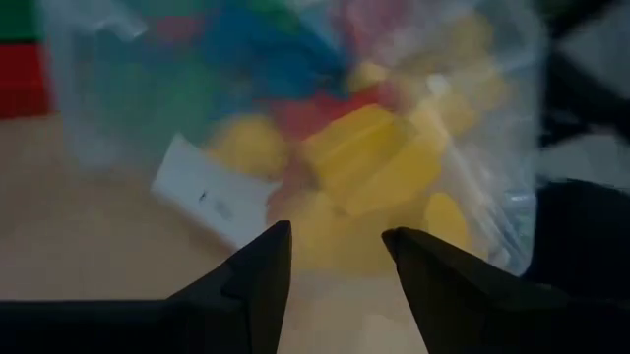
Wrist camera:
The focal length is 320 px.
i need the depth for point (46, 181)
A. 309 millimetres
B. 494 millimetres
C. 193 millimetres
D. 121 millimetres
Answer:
C.
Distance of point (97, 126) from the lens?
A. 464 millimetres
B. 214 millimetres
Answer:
B.
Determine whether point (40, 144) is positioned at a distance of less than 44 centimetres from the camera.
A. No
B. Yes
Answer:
B.
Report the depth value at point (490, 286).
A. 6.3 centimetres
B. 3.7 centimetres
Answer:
A.
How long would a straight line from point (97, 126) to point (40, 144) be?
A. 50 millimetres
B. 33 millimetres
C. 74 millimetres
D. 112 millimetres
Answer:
B.
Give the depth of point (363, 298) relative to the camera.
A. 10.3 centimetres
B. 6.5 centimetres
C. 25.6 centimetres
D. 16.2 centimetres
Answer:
C.
